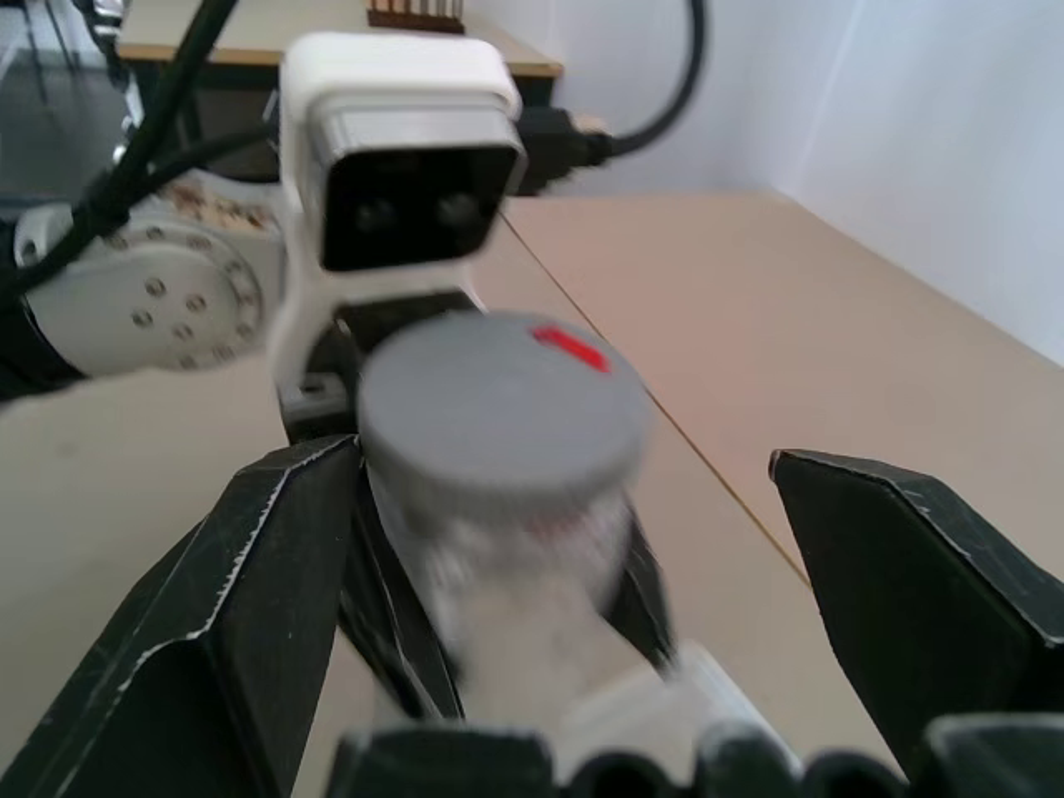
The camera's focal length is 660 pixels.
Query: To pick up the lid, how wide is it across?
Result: 4.6cm
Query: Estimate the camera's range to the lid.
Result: 10.1cm
